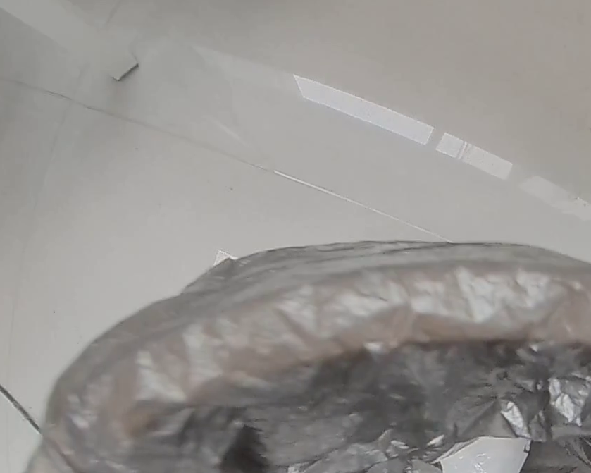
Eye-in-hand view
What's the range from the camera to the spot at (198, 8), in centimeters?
The spot at (198, 8) sits about 33.5 centimeters away.

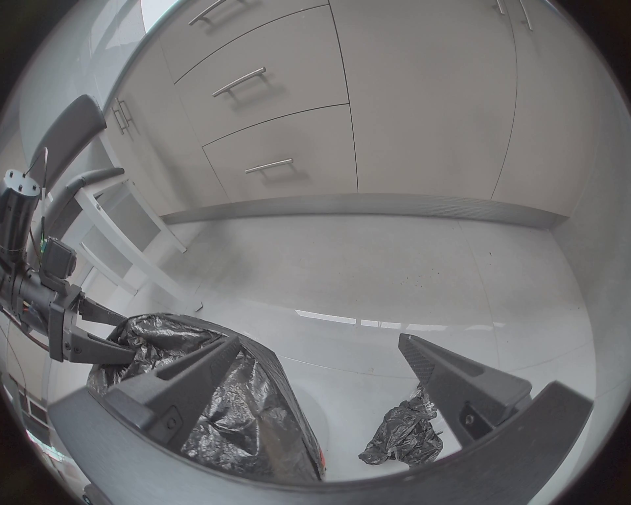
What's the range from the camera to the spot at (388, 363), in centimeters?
The spot at (388, 363) sits about 26.2 centimeters away.

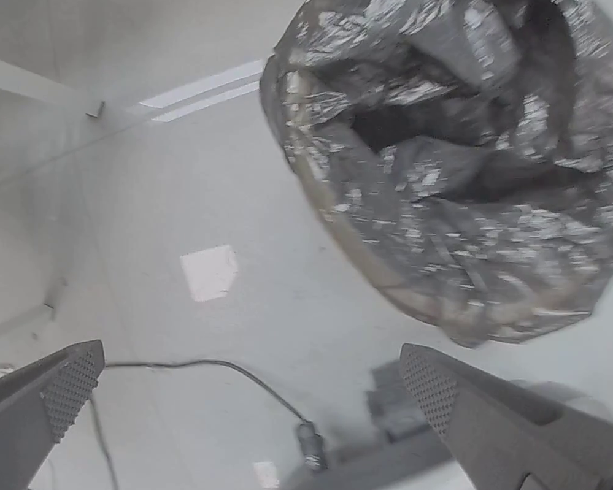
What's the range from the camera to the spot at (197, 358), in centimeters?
The spot at (197, 358) sits about 42.8 centimeters away.

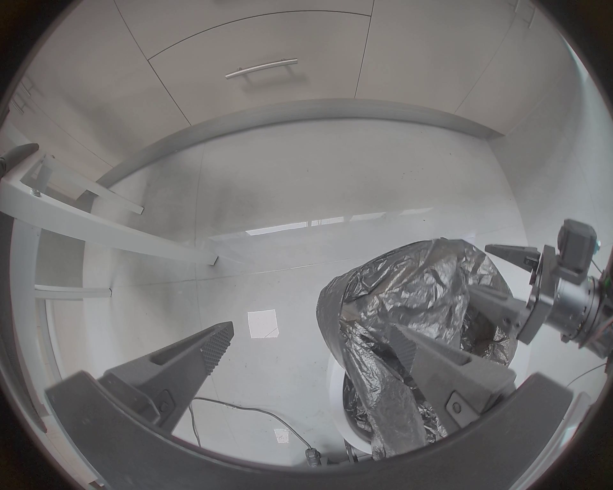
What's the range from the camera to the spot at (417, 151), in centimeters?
The spot at (417, 151) sits about 43.9 centimeters away.

